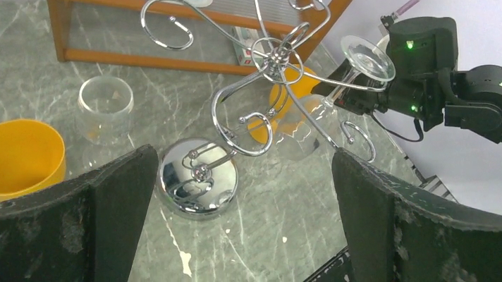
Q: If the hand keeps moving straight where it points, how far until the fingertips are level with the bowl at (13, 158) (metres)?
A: About 0.096 m.
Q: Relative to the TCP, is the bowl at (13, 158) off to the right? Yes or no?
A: No.
